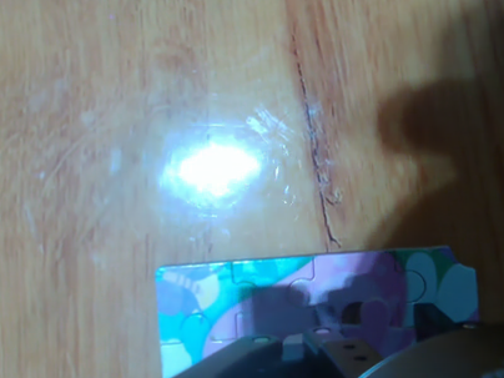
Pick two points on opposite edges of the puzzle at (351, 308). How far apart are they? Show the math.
Physical size ≈ 12.1 cm
Opposite edges: (158, 323), (477, 299)
Apparent size = √((477 - 158)² + (323 - 299)²) = 320 px
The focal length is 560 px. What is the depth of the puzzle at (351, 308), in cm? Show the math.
Depth = focal length × physical size / apparent size = 560 × 12.1 / 320 = 21.2 cm
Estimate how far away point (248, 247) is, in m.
0.216
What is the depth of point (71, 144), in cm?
21.7
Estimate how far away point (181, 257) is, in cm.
21.7
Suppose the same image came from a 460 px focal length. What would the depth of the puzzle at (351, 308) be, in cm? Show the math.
Depth = focal length × physical size / apparent size = 460 × 12.1 / 320 = 17.4 cm
